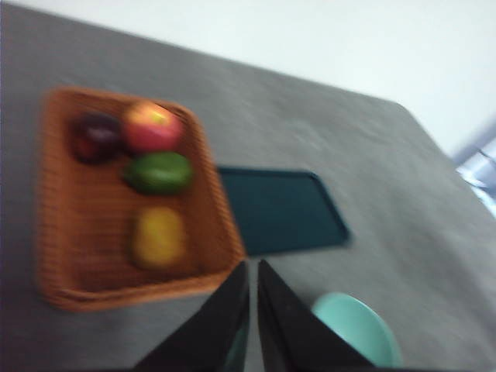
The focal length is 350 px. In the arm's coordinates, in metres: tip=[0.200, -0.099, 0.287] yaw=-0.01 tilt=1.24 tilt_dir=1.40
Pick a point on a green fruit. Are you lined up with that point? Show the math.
Green fruit: at (160, 172)
Spot straight below the gripper: below the image
Gap right in the image ≈ -0.035 m
Gap up in the image ≈ 0.259 m
Image right, in the arm's axes = (cos(yaw), sin(yaw)) = (cos(-0.01), sin(-0.01)) = (1.000, -0.010)
Image up, in the arm's axes = (-sin(yaw), cos(yaw)) = (0.010, 1.000)
Move = gap right × image right + gap up × image up = -0.035 × (1.000, -0.010) + 0.259 × (0.010, 1.000) = (-0.032, 0.259) m
Goal = tip + move = (0.200, -0.099) + (-0.032, 0.259) = (0.168, 0.160) m
Distance to move = √((-0.032)² + 0.259²) = 0.261 m
Lined up (within 0.02 m)? 0.261 ≥ 0.02, so no
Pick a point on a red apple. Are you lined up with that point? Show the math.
Red apple: at (153, 127)
Spot straight below the gripper: below the image
Gap right in the image ≈ -0.059 m
Gap up in the image ≈ 0.309 m
Image right, in the arm's axes = (cos(yaw), sin(yaw)) = (cos(-0.01), sin(-0.01)) = (1.000, -0.010)
Image up, in the arm's axes = (-sin(yaw), cos(yaw)) = (0.010, 1.000)
Move = gap right × image right + gap up × image up = -0.059 × (1.000, -0.010) + 0.309 × (0.010, 1.000) = (-0.056, 0.310) m
Goal = tip + move = (0.200, -0.099) + (-0.056, 0.310) = (0.144, 0.211) m
Distance to move = √((-0.056)² + 0.310²) = 0.315 m
Lined up (within 0.02 m)? 0.315 ≥ 0.02, so no
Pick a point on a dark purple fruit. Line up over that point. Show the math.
Dark purple fruit: at (98, 136)
Spot straight below the gripper: below the image
Gap right in the image ≈ -0.114 m
Gap up in the image ≈ 0.275 m
Image right, in the arm's axes = (cos(yaw), sin(yaw)) = (cos(-0.01), sin(-0.01)) = (1.000, -0.010)
Image up, in the arm's axes = (-sin(yaw), cos(yaw)) = (0.010, 1.000)
Move = gap right × image right + gap up × image up = -0.114 × (1.000, -0.010) + 0.275 × (0.010, 1.000) = (-0.111, 0.276) m
Goal = tip + move = (0.200, -0.099) + (-0.111, 0.276) = (0.089, 0.177) m
Distance to move = √((-0.111)² + 0.276²) = 0.297 m
Lined up to begin with (within 0.02 m)? 0.297 ≥ 0.02, so no
